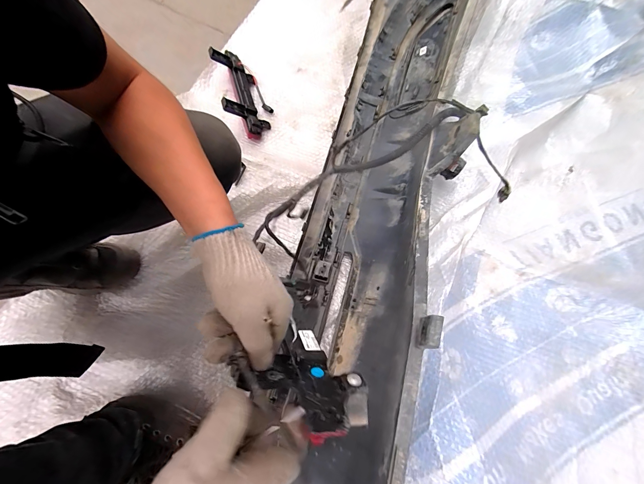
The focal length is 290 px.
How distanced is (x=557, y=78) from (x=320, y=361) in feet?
3.18

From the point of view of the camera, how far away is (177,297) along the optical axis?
0.56m

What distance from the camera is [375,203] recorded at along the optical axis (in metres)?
0.61

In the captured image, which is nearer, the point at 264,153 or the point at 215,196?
the point at 215,196

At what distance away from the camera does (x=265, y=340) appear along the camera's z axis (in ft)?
0.83

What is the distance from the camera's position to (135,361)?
1.618 feet

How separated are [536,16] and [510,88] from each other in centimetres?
23.1

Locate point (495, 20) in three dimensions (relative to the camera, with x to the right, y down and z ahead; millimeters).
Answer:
(475, -604, 780)

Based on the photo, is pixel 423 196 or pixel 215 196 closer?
pixel 215 196

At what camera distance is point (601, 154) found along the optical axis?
0.68 m

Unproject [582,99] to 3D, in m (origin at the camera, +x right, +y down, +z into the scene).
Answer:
(0.665, -0.363, 0.729)

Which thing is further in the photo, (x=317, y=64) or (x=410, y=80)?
(x=317, y=64)

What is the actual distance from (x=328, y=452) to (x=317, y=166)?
549 millimetres

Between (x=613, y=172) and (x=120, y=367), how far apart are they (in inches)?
43.70

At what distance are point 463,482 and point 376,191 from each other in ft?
1.69

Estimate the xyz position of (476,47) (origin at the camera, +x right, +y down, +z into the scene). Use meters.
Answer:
(0.438, -0.548, 0.807)

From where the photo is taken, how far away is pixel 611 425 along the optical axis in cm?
48.2

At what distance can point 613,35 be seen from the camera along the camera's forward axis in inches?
29.74

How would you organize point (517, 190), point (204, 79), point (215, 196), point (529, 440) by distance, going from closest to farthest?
point (215, 196) < point (529, 440) < point (517, 190) < point (204, 79)

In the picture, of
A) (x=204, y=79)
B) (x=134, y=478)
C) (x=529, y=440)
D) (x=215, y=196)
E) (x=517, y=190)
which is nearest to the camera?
(x=215, y=196)

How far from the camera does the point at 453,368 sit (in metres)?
0.49

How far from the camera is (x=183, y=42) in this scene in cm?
89.3

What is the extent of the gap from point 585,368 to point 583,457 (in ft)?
0.46
